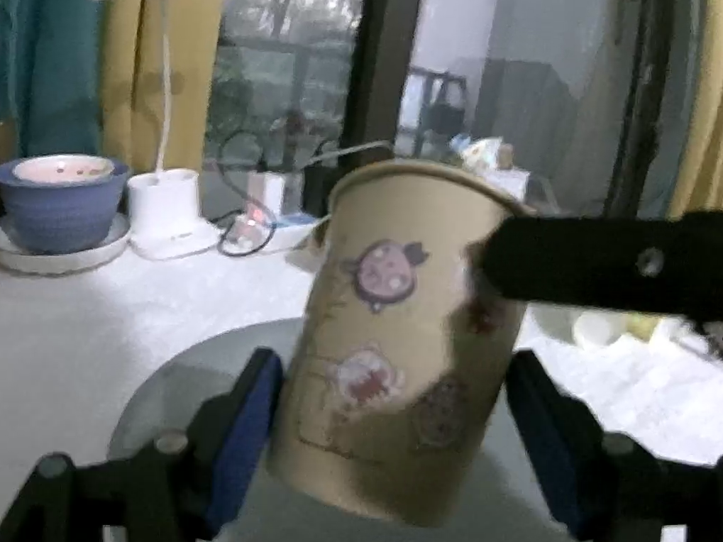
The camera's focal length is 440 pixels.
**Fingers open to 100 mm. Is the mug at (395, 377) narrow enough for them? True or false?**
True

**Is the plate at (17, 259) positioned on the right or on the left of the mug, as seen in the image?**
Left

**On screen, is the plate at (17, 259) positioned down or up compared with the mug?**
Up

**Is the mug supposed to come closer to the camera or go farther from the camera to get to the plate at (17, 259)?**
Farther

